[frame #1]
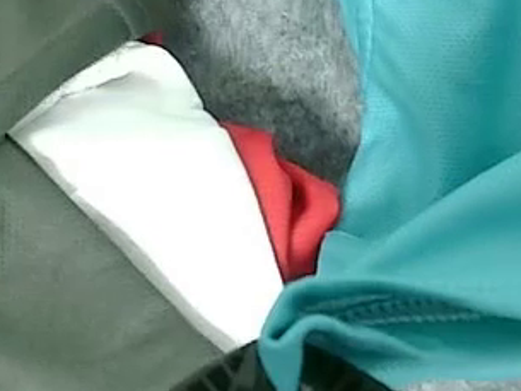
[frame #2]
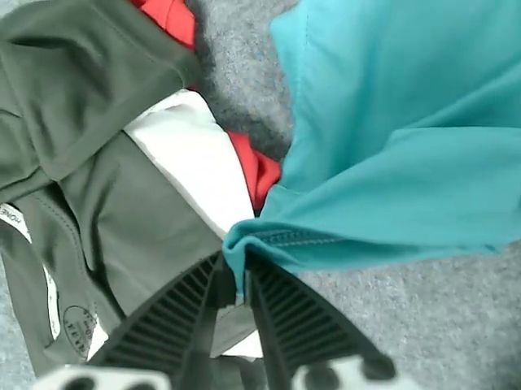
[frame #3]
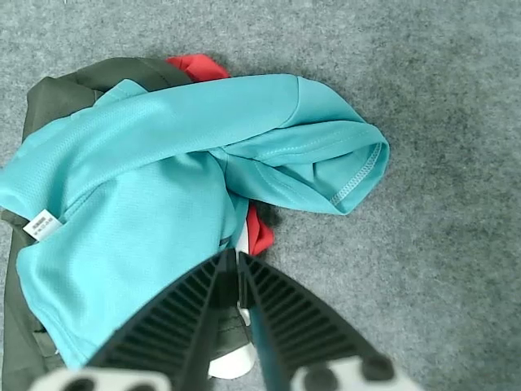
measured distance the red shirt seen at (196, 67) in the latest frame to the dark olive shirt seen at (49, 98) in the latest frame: 0.090m.
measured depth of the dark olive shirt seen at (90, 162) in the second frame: 0.172m.
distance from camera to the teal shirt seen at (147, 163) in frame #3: 0.194m.
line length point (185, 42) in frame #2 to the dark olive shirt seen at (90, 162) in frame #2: 0.072m.
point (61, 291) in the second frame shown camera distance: 0.190m.
